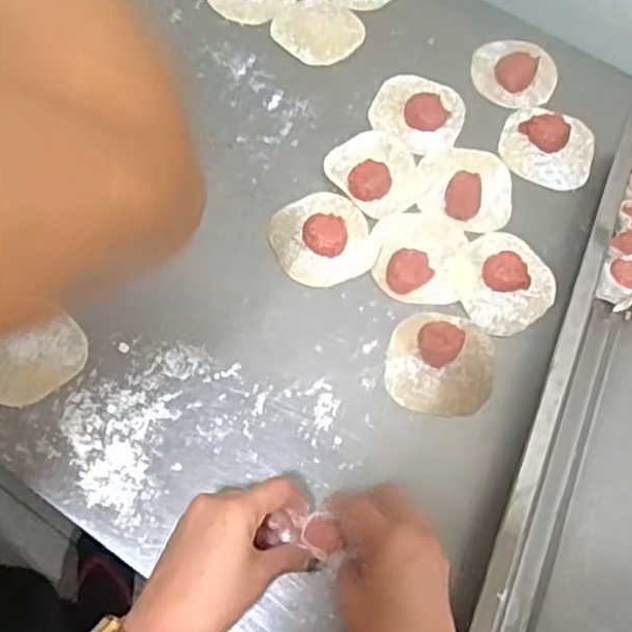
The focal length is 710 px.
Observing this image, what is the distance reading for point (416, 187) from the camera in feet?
1.98

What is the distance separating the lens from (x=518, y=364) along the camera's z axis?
552 mm

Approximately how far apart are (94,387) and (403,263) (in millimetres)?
252

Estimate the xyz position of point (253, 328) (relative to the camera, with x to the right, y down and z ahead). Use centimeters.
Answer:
(-4.9, 1.0, 55.0)

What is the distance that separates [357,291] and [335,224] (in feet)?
0.19

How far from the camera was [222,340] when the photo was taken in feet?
1.79

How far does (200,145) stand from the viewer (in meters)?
0.61

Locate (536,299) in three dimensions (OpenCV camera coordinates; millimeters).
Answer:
(177, -13, 573)

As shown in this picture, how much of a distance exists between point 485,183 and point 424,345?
0.16 m

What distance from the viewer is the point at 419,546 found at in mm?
406

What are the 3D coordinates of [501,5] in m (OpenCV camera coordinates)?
(0.188, -0.315, 0.719)

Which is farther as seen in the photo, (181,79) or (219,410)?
(181,79)

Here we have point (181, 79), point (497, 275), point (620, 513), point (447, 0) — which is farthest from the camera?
point (447, 0)

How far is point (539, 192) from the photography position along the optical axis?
617mm

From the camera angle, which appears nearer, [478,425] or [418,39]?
[478,425]

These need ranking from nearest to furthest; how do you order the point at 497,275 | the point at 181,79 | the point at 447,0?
the point at 497,275 → the point at 181,79 → the point at 447,0

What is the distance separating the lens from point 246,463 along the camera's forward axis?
0.51 m

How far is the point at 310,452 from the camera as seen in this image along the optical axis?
515mm

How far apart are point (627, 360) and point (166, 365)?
1.168ft

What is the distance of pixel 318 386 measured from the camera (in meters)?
0.53

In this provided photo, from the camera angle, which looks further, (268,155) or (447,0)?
(447,0)

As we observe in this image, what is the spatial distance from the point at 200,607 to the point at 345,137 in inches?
15.85

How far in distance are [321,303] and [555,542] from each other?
0.792ft
